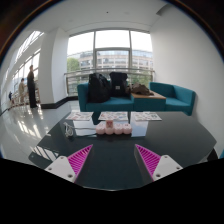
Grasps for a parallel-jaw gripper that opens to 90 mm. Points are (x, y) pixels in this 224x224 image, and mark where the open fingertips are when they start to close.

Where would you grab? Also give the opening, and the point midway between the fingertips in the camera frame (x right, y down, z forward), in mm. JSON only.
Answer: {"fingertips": [[65, 131], [73, 129]], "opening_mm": 50, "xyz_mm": [-253, 108, 464]}

